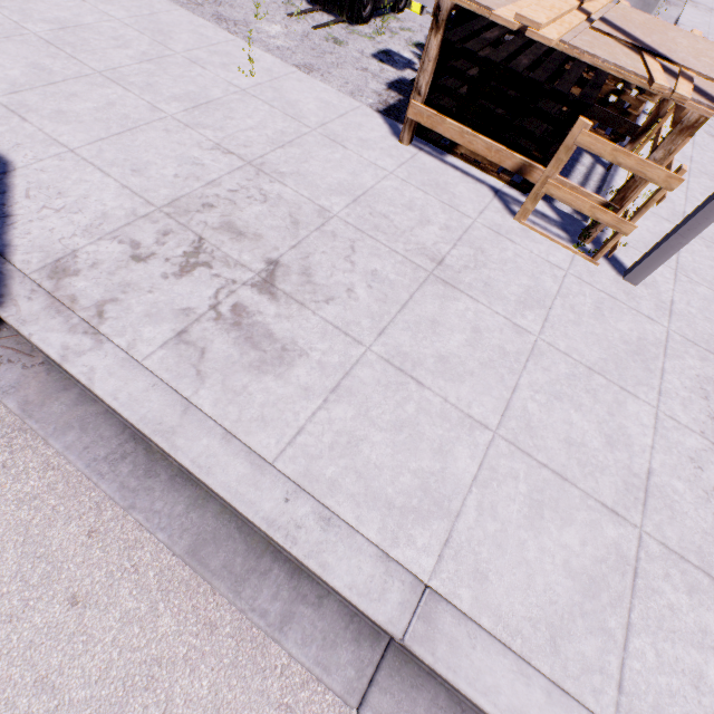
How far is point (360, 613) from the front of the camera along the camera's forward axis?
2.24 m

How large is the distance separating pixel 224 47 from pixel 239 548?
7096 millimetres

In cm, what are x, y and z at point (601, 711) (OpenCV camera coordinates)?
(141, 204, 206)

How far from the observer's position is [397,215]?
13.7ft

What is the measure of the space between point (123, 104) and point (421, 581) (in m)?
5.88

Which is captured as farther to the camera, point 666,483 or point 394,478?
point 666,483

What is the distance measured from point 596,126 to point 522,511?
8.28 meters

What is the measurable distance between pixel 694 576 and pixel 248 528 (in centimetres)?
320

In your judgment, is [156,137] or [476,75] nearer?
[156,137]

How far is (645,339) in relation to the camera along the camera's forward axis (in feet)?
12.6

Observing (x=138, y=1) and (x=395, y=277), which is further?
(x=138, y=1)

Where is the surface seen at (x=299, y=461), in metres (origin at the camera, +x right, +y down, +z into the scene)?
(-0.40, 0.73, 2.48)

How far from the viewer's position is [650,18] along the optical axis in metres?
4.73

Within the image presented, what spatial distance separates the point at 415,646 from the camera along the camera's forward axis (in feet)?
6.68

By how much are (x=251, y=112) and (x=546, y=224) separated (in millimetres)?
4184

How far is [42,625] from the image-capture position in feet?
6.57

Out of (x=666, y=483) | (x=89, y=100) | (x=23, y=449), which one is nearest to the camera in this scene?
(x=23, y=449)

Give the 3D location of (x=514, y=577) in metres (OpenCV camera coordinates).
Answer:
(1.04, 1.45, 2.35)

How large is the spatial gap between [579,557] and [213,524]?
2.52 metres

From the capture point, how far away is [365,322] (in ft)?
10.6

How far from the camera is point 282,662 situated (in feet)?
6.93

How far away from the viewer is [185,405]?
2.51 m

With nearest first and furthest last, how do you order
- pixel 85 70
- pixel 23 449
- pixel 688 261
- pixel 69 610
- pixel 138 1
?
1. pixel 69 610
2. pixel 23 449
3. pixel 85 70
4. pixel 688 261
5. pixel 138 1
